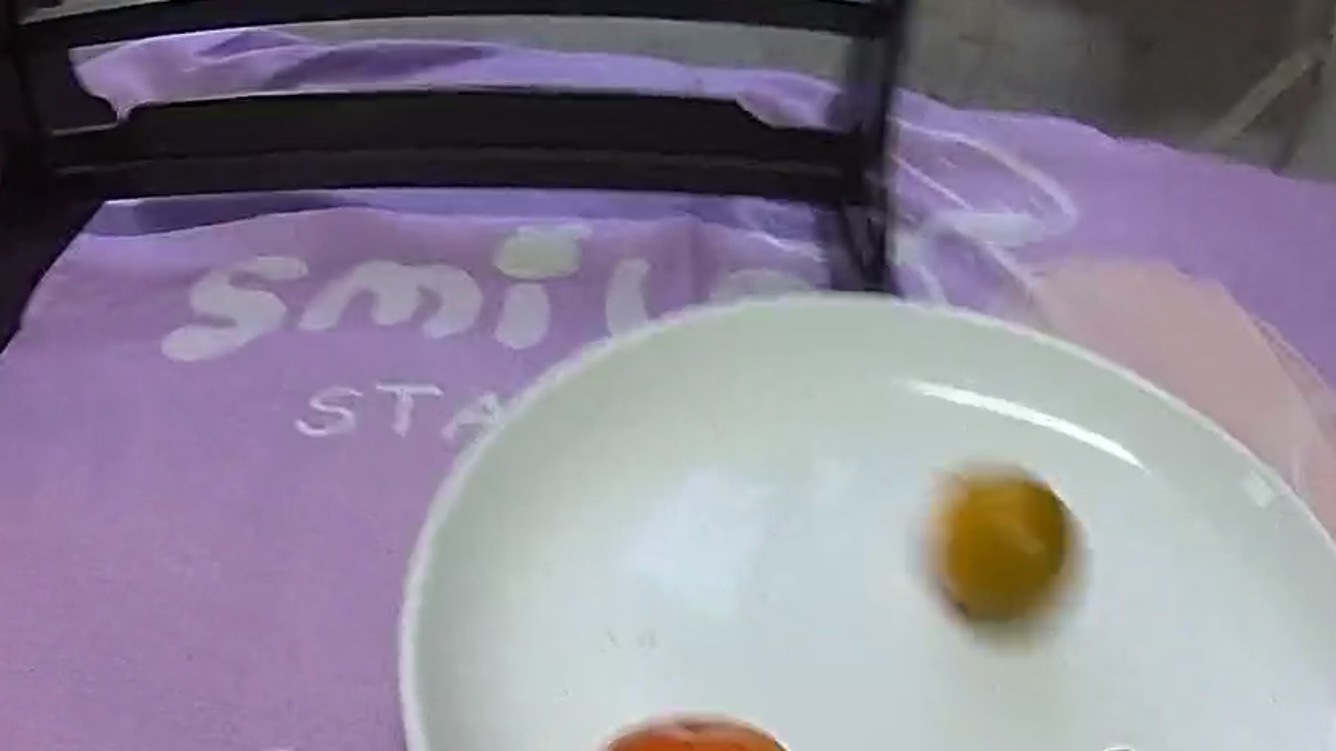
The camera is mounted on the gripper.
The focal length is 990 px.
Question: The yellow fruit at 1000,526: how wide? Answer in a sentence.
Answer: It's about 3.6cm across.

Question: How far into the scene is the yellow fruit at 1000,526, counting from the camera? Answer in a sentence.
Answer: It's 23.9cm away.

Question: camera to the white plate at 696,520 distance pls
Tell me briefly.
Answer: 27.2cm or so.

